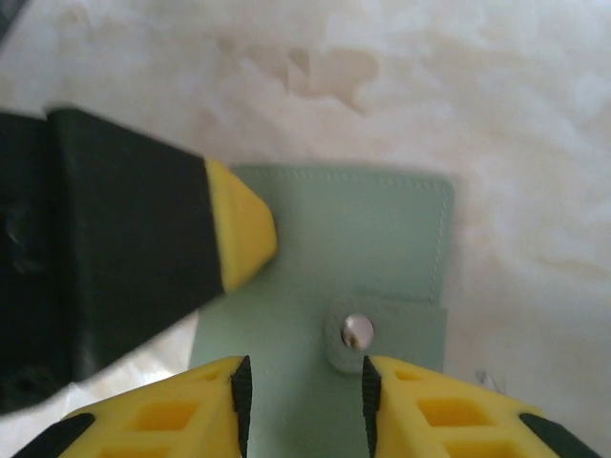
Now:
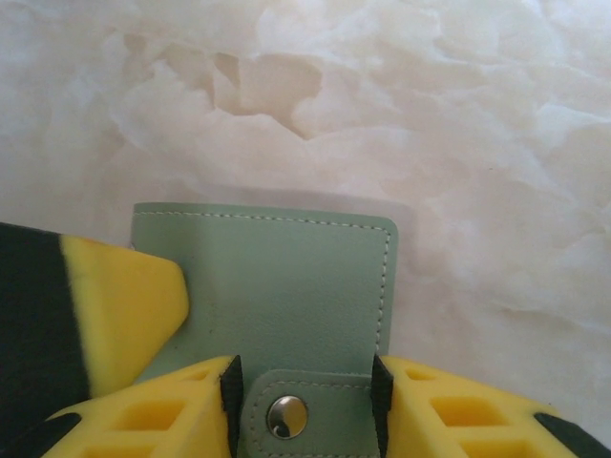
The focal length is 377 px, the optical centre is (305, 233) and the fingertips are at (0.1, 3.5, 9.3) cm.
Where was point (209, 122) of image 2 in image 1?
[284, 104]
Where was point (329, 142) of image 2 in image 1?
[385, 117]
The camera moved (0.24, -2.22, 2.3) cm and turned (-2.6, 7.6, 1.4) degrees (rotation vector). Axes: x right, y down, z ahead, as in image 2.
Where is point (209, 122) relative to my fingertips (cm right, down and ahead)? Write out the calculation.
In image 1: (284, 104)
Lens distortion: small
With the camera's turn undone = (284, 104) rotated by (2.6, -7.6, -1.4) degrees = (229, 83)
Shift in y = 83 - 122 = -39 px
Pixels from centre = 83 - 233 = -150 px
Depth = (focal length × move down - pixels from centre × move ahead) / shift = (377 × (-2.22) - (-150) × 2.3) / (-39) = (-836.94 - (-345)) / (-39) = -491.94 / (-39) = 12.6 cm
Right of the camera = (x - centre x) × depth / focal length = (209 - 305) × 12.6 / 377 = -3.2 cm
Down from the camera = (y - centre y) × depth / focal length = (122 - 233) × 12.6 / 377 = -3.7 cm
From the fingertips = (right, down, depth) - fingertips = (-3.2, -3.7, 12.6) - (0.1, 3.5, 9.3) = (-3.3, -7.2, 3.3) cm
Would closing now pinch that exact spot? no
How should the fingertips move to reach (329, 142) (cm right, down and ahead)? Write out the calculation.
In image 1: (385, 117)
Lens distortion: small
With the camera's turn undone = (385, 117) rotated by (2.6, -7.6, -1.4) degrees = (332, 99)
Shift in y = 99 - 142 = -43 px
Pixels from centre = 99 - 233 = -134 px
Depth = (focal length × move down - pixels from centre × move ahead) / shift = (377 × (-2.22) - (-134) × 2.3) / (-43) = (-836.94 - (-308.2)) / (-43) = -528.74 / (-43) = 12.3 cm
Right of the camera = (x - centre x) × depth / focal length = (329 - 305) × 12.3 / 377 = 0.8 cm
Down from the camera = (y - centre y) × depth / focal length = (142 - 233) × 12.3 / 377 = -3.0 cm
From the fingertips = (right, down, depth) - fingertips = (0.8, -3.0, 12.3) - (0.1, 3.5, 9.3) = (0.7, -6.5, 3.0) cm
Would closing now pinch that exact spot? no
